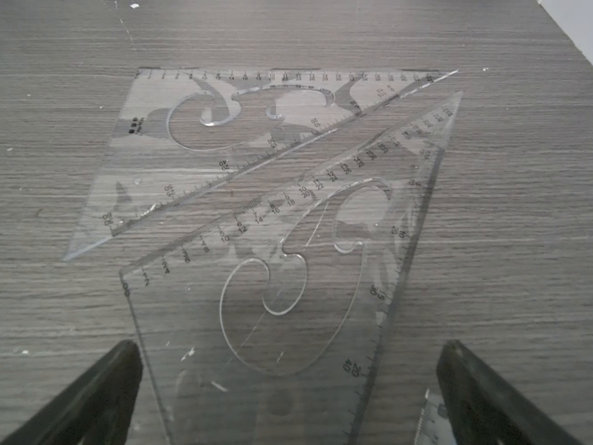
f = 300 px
Say whether the ruler at <264, 300> is less than 10 cm from the pincer tips.
Yes.
